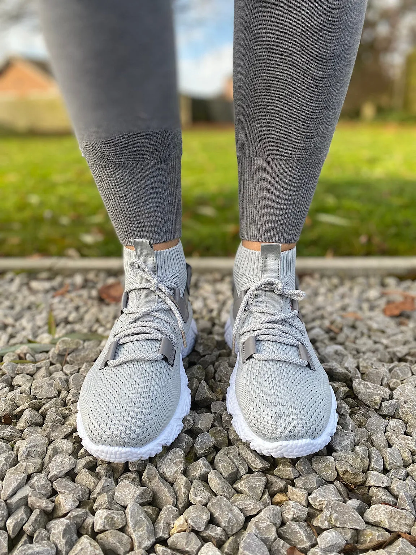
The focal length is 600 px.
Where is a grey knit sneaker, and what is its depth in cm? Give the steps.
Location: (142, 362)
Edges: (118, 460), (168, 249)
Span in the image = sqrt((168 - 118)**2 + (460 - 249)**2) = 217 px
True span ~ 21.7 cm
Depth = focal length * true span / span in the image = 600 * 21.7 / 217 = 60.0 cm
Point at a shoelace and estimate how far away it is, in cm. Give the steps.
Location: (154, 310)
Edges: (141, 360), (157, 276)
Span in the image = sqrt((157 - 141)**2 + (360 - 276)**2) = 86 px
True span ~ 8.9 cm
Depth = focal length * true span / span in the image = 600 * 8.9 / 86 = 62.1 cm
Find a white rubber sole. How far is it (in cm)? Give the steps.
Location: (163, 436)
Edges: (108, 461), (196, 330)
Span in the image = sqrt((196 - 108)**2 + (461 - 330)**2) = 158 px
True span ~ 14.7 cm
Depth = focal length * true span / span in the image = 600 * 14.7 / 158 = 55.8 cm
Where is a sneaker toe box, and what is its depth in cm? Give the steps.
Location: (129, 402)
Edges: (82, 422), (179, 380)
Span in the image = sqrt((179 - 82)**2 + (422 - 380)**2) = 106 px
True span ~ 10.0 cm
Depth = focal length * true span / span in the image = 600 * 10.0 / 106 = 56.6 cm
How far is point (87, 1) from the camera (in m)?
0.328
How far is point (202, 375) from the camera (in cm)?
68.4
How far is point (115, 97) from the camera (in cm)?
35.3
